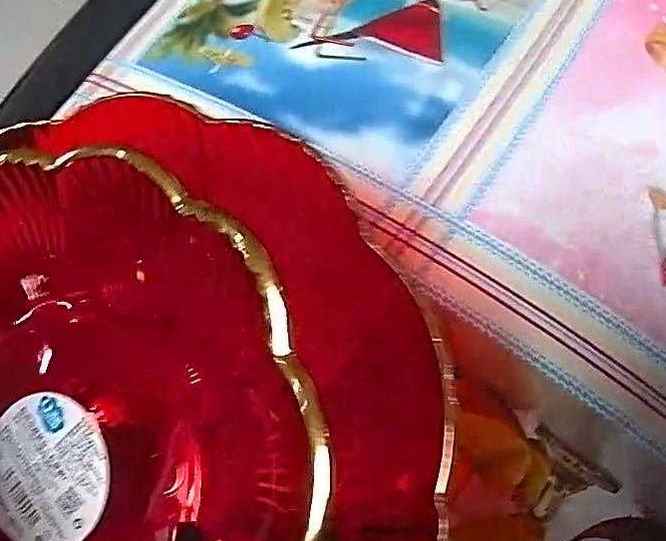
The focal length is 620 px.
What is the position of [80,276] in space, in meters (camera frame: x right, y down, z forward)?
(-0.067, 0.000, 0.156)

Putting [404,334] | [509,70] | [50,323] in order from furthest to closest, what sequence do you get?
[509,70] → [50,323] → [404,334]

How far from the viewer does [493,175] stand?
0.170 m

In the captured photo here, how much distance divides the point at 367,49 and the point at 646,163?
0.097 metres

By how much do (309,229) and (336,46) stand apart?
105mm

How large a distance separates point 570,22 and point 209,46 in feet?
0.427

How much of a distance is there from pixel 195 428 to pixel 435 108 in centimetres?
11.8

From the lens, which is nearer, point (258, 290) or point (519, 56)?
point (258, 290)

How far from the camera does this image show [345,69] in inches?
7.81

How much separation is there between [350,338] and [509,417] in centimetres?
5.4

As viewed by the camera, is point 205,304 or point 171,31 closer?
point 205,304

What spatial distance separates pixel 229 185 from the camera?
0.456 ft

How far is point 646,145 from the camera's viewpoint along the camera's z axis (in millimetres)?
162

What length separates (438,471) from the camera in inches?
3.88

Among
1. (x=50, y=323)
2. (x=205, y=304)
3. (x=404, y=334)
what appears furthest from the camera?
(x=50, y=323)

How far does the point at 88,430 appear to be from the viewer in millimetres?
146

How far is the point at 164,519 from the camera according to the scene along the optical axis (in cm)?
13.5

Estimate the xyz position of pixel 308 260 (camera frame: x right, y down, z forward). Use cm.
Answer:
(-0.5, -0.2, 12.4)

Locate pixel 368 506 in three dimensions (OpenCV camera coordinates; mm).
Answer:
(7, 41, 102)

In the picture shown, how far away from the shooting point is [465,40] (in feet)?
0.629

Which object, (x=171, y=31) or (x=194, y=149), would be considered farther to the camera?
(x=171, y=31)

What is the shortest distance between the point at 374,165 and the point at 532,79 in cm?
5.9

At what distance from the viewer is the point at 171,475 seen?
13.7cm
